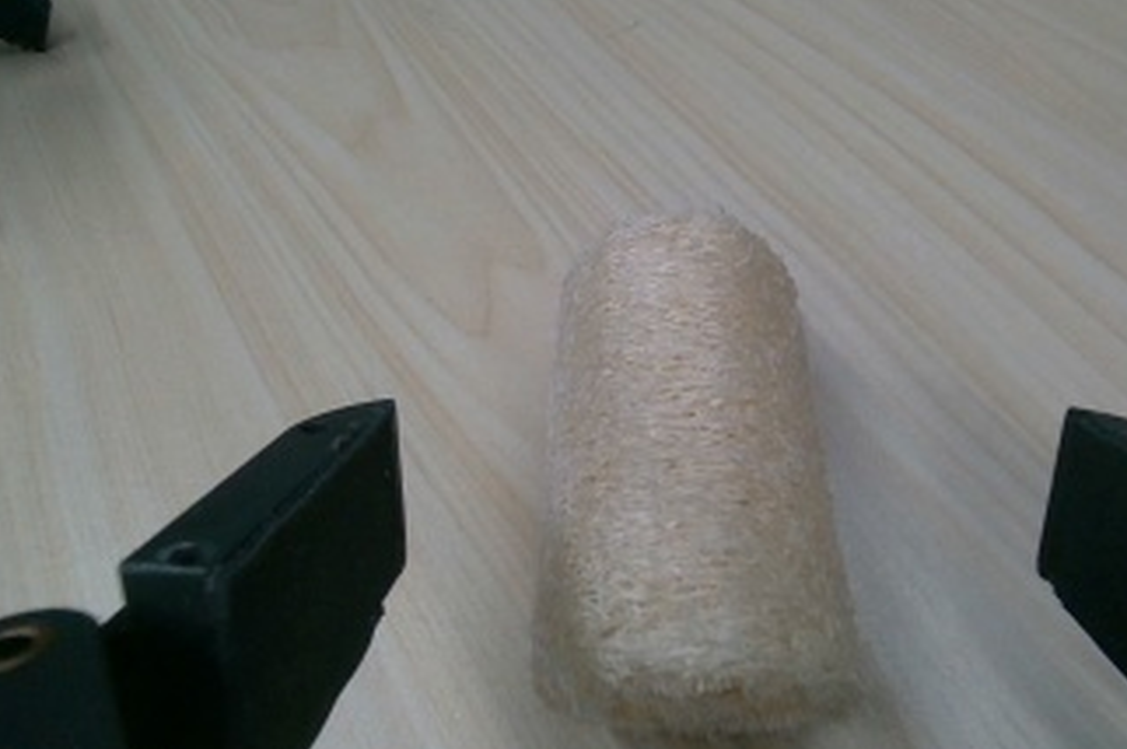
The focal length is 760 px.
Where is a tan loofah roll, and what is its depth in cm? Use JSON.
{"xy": [691, 614], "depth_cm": 9.6}
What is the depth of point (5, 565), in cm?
15.7
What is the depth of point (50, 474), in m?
0.168
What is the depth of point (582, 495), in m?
0.111
